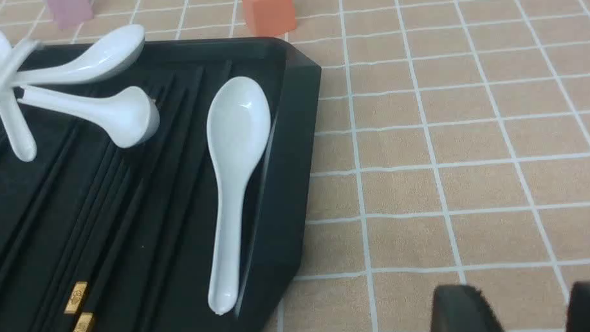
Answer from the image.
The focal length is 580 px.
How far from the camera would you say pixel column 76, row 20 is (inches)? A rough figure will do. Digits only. 22
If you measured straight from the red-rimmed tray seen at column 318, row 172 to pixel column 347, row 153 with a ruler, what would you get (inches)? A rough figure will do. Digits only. Not in frame
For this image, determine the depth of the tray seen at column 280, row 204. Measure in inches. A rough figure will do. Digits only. 13
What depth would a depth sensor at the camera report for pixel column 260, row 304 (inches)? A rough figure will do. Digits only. 12
